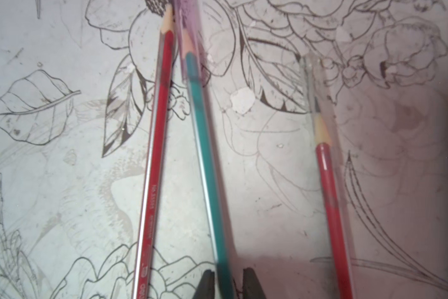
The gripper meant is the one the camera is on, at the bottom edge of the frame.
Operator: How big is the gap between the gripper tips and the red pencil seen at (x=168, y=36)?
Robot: The red pencil seen at (x=168, y=36) lies roughly 11.2 cm from the fingertips.
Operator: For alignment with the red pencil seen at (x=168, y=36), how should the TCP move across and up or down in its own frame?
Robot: To line the gripper up with the red pencil seen at (x=168, y=36) in its own frame, it should move 3.0 cm to the left and 9.2 cm up.
